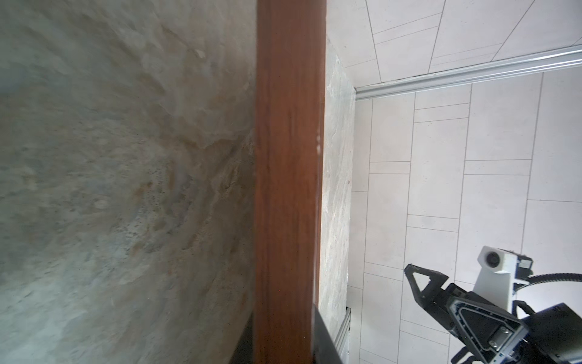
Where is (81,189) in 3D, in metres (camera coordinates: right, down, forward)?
(-0.099, -0.001, 0.099)

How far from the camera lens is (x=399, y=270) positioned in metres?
0.672

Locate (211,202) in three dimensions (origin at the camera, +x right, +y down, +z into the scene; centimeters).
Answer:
(-5.9, 0.9, 16.7)

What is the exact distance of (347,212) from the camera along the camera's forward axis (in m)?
0.627

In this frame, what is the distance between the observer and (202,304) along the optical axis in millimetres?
166

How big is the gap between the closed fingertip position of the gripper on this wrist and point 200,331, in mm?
112

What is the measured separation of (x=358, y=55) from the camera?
0.497m

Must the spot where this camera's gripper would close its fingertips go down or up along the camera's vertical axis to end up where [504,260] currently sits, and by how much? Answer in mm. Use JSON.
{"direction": "down", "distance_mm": 40}

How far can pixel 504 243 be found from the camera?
0.550 meters

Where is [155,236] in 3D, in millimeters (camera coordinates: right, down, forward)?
(-82, 27, 131)

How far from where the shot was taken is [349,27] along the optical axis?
40.9 centimetres

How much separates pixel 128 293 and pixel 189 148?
0.093 meters

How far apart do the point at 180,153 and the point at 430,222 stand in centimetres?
72.7

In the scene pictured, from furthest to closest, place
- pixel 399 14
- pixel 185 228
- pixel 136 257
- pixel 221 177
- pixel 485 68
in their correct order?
pixel 485 68 > pixel 399 14 > pixel 221 177 > pixel 185 228 > pixel 136 257

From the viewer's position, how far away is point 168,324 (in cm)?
14.2

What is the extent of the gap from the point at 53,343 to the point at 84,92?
0.368ft

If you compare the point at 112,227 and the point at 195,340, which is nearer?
the point at 112,227

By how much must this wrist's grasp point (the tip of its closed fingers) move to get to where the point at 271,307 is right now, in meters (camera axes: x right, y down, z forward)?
(-0.002, -0.021, -0.038)

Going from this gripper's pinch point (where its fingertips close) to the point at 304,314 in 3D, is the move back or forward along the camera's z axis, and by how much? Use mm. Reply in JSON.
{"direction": "back", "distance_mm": 39}

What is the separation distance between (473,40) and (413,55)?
0.351 feet

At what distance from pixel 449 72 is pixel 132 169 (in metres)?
0.759

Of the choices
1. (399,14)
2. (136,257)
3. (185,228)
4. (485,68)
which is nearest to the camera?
(136,257)

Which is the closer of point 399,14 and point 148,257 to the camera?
point 148,257

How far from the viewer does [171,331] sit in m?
0.144

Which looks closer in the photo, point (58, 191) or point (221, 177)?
point (58, 191)

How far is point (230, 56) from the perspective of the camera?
0.578 ft

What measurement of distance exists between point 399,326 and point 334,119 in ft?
2.228
